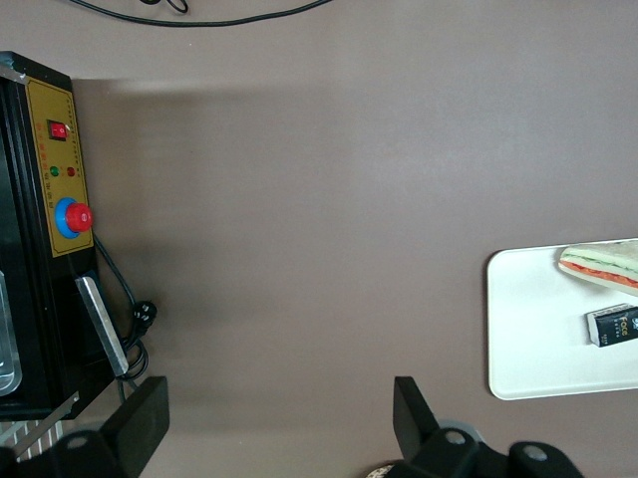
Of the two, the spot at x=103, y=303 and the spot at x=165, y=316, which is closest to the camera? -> Looks like the spot at x=103, y=303.
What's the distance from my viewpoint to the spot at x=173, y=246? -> About 583 millimetres from the camera.
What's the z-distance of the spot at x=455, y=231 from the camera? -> 602 millimetres.
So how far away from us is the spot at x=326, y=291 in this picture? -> About 608 millimetres from the camera.
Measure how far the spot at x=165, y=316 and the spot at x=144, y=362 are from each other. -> Around 86 millimetres, point to point.
